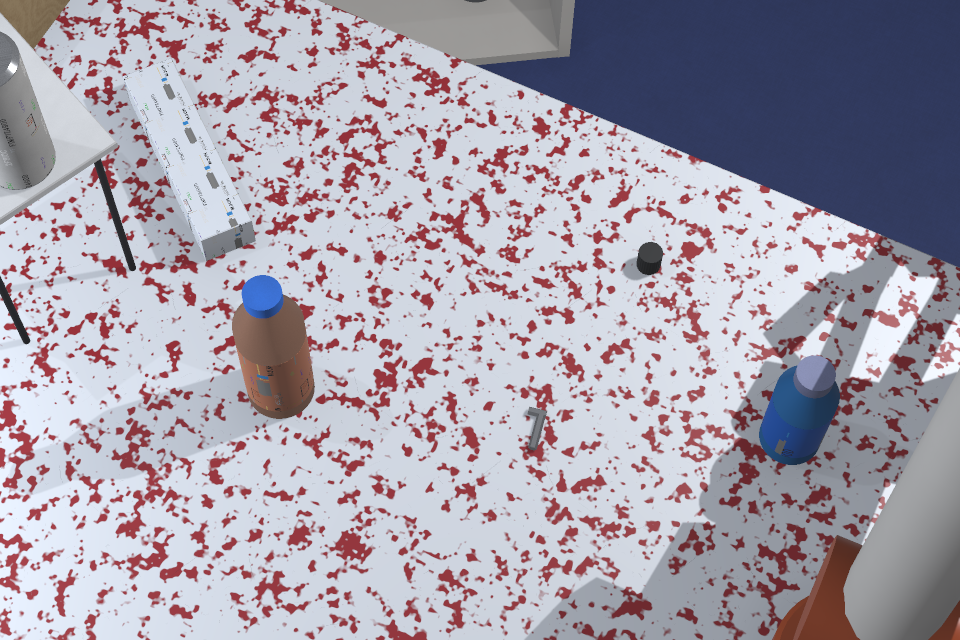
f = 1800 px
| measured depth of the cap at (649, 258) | 1.52m |
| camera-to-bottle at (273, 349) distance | 1.36m |
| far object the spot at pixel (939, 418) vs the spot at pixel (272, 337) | the spot at pixel (272, 337) |
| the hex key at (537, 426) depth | 1.46m |
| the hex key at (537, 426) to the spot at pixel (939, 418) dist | 0.50m |
